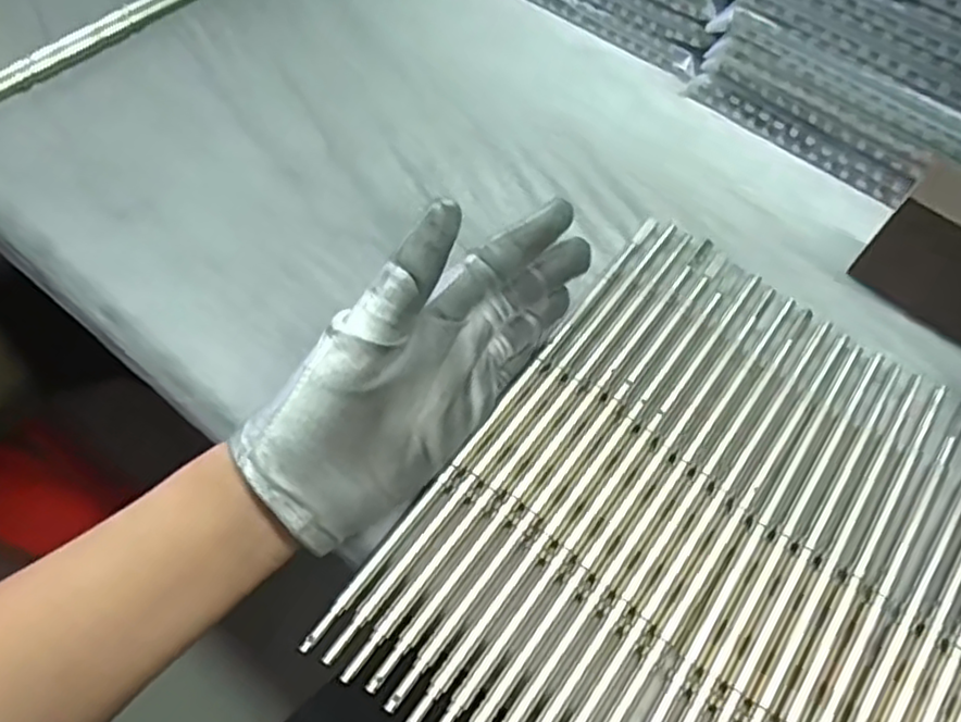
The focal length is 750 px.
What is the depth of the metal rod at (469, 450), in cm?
34.1
